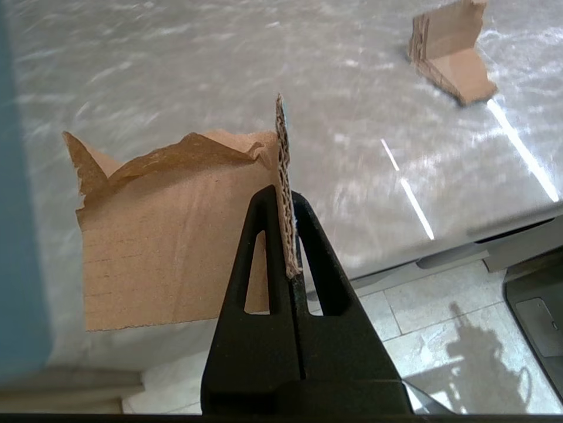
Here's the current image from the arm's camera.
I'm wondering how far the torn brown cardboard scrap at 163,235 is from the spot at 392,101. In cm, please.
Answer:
36.6 cm
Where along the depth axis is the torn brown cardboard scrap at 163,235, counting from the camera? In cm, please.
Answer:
14.8 cm
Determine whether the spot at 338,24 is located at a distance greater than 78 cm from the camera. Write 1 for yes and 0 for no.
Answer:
0
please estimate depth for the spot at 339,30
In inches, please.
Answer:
19.2 in
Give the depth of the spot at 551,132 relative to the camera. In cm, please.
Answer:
44.3 cm
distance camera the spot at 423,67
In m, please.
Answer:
0.467 m
